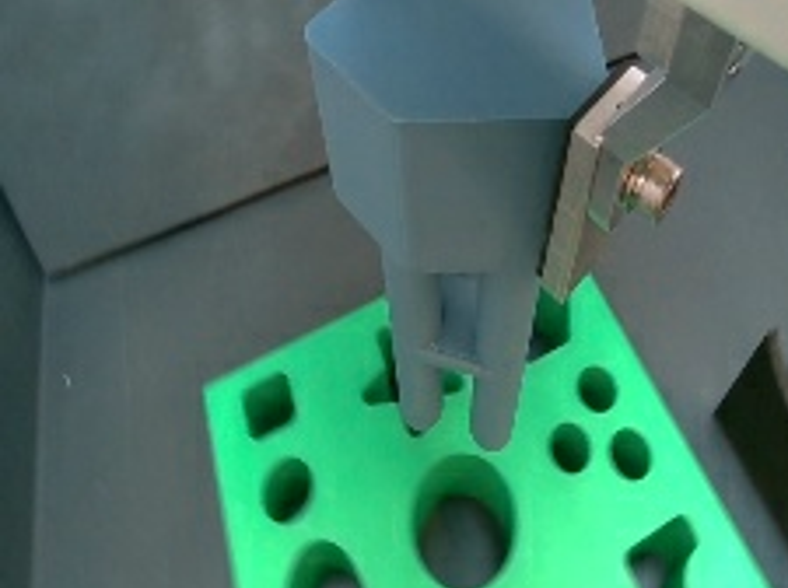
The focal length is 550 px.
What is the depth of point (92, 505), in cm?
33.2
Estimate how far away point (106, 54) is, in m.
0.39
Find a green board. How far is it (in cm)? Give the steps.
Position in the image: (611, 582)
Edges: (229, 541), (718, 501)
Span in the image = √((718 - 229)² + (541 - 501)²) = 491 px
Physical span ≈ 24.6 cm
Depth = focal length × physical span / span in the image = 550 × 24.6 / 491 = 27.6 cm
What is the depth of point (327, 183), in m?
0.45
